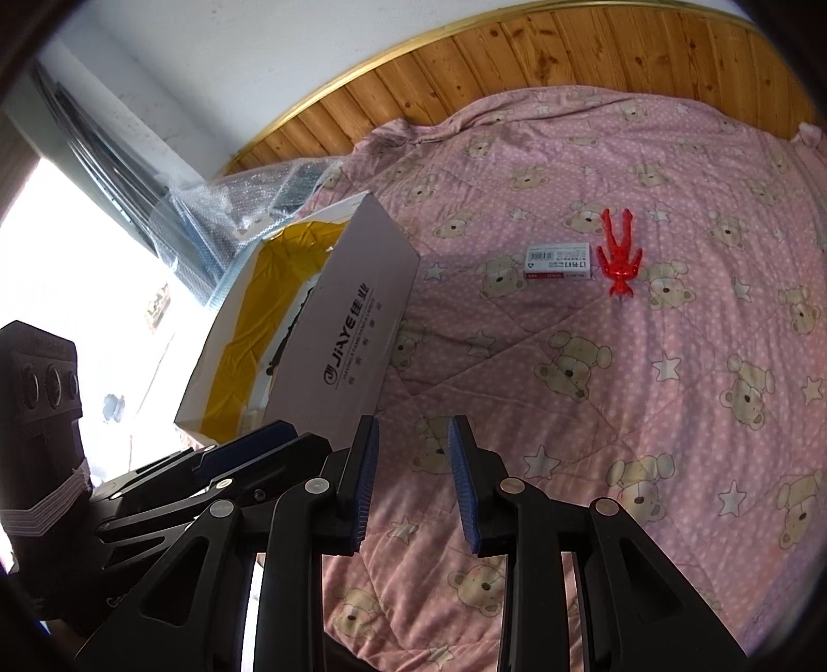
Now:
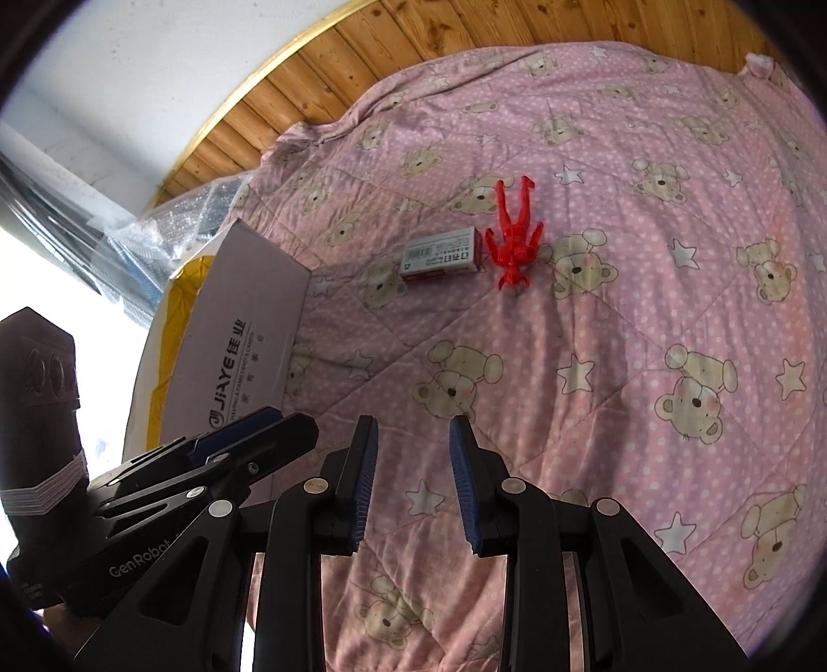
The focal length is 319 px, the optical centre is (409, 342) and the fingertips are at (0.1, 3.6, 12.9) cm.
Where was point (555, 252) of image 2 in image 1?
[650, 274]
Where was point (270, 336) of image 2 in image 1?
[385, 307]
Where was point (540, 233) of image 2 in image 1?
[640, 257]
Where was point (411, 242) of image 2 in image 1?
[532, 246]
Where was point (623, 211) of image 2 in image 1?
[700, 250]
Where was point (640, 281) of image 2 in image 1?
[711, 305]
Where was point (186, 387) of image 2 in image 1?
[310, 335]
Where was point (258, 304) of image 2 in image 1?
[380, 275]
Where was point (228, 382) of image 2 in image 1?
[346, 341]
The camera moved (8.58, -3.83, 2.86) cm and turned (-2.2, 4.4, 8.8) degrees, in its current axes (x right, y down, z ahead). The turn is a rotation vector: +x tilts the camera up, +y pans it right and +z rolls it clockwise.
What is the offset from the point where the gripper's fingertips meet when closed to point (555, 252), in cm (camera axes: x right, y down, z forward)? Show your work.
In image 1: (650, 274)
Lens distortion: too large to triangulate
Estimated depth ≈ 21.8 cm
Right of the camera ≈ 11.2 cm
Down from the camera ≈ -6.9 cm
Offset = (right, down, depth) - fingertips = (11.2, -6.9, 21.8) - (0.1, 3.6, 12.9) = (11.1, -10.5, 8.9) cm
Between the fingers? no
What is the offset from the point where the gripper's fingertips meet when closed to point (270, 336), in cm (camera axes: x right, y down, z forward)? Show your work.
In image 1: (385, 307)
Lens distortion: too large to triangulate
Estimated depth ≈ 30.7 cm
Right of the camera ≈ -14.3 cm
Down from the camera ≈ -0.6 cm
Offset = (right, down, depth) - fingertips = (-14.3, -0.6, 30.7) - (0.1, 3.6, 12.9) = (-14.4, -4.2, 17.8) cm
Between the fingers? no
